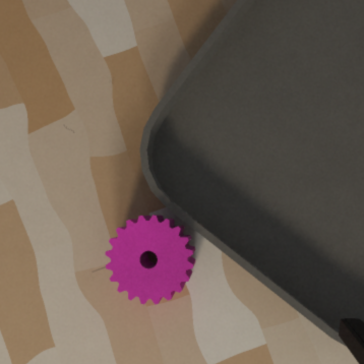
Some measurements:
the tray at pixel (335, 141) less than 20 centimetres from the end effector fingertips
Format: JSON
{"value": true}
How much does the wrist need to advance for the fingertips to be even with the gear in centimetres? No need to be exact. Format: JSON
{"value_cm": 7}
